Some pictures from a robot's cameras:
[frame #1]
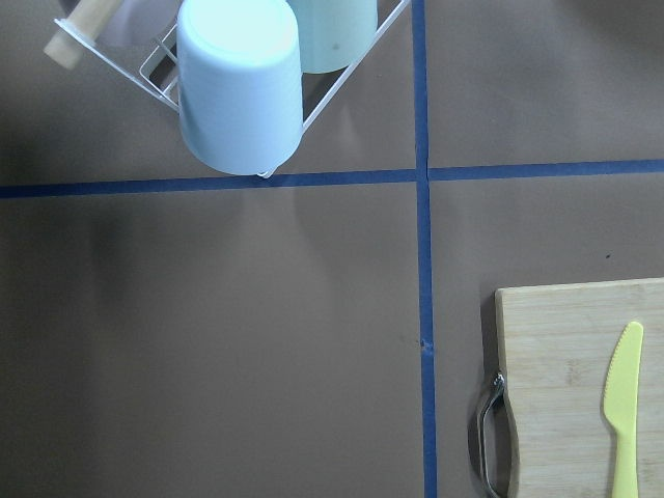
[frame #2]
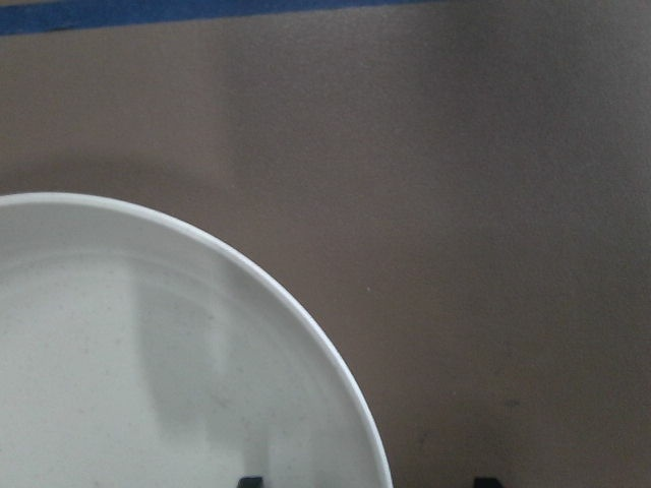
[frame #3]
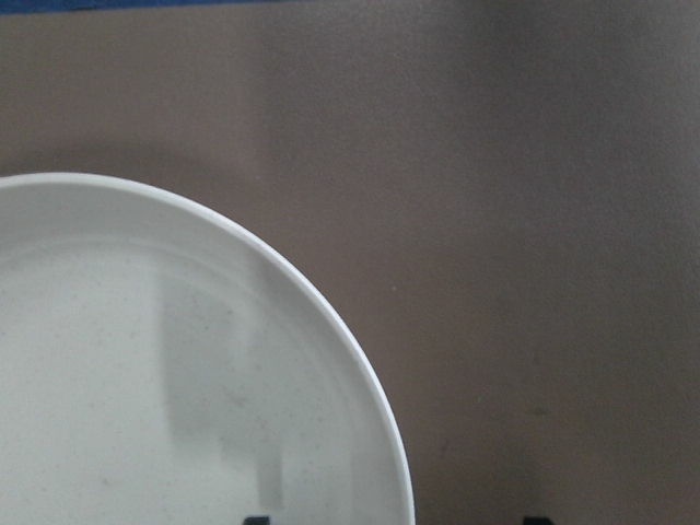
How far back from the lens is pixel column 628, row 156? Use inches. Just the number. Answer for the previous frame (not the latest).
6.0
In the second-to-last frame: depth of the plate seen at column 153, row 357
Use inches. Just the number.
6.3
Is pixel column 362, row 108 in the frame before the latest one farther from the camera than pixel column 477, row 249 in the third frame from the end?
No.
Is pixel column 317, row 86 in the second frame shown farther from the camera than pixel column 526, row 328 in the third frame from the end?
No.
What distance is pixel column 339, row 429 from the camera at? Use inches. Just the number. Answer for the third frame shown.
6.3
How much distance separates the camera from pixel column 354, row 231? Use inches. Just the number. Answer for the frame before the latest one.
6.3
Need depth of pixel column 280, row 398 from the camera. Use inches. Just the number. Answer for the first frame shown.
14.6
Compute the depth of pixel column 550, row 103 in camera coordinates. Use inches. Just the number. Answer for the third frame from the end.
14.1
